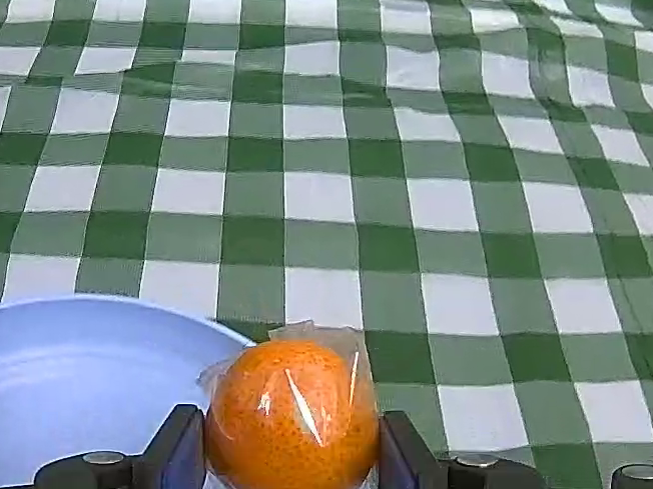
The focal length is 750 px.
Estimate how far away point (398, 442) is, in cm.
11.9
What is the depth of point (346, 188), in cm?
36.1
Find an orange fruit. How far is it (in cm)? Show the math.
Position in the image: (289, 430)
Endpoints: (228, 370), (359, 485)
Apparent span = √((359 − 228)² + (485 − 370)²) = 174 px
True span ≈ 3.2 cm
Depth = focal length × true span ÷ apparent span = 750 × 3.2 ÷ 174 = 13.8 cm
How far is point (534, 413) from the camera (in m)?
0.285
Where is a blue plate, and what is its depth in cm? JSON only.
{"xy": [84, 372], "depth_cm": 27.2}
